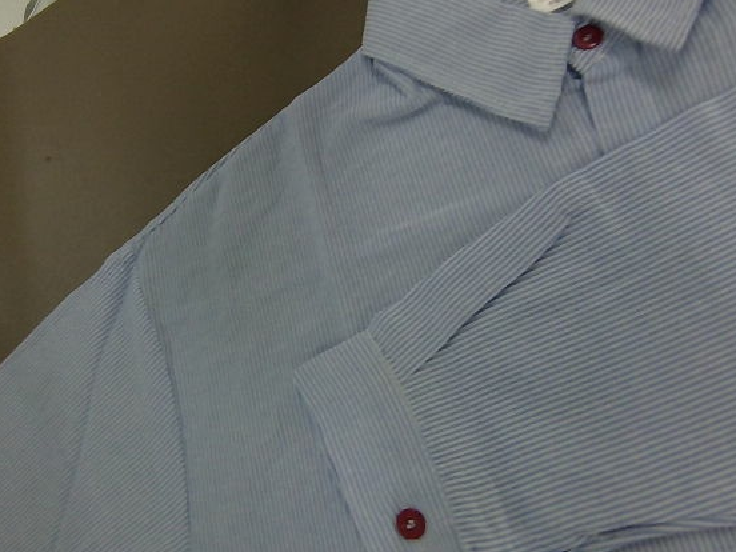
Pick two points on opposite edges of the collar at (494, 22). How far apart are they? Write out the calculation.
Actual span ≈ 15.0 cm
Edge pixels: (367, 22), (694, 22)
Span in the image = 694 - 367 = 327 px
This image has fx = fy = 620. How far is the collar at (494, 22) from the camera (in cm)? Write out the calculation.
Depth = focal length × actual span / span in the image = 620 × 15.0 / 327 = 28.4 cm
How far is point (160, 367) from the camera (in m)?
0.346
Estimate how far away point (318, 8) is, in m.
0.348
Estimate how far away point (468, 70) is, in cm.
29.9
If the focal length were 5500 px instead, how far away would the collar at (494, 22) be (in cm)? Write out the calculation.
Depth = focal length × actual span / span in the image = 5500 × 15.0 / 327 = 252.3 cm
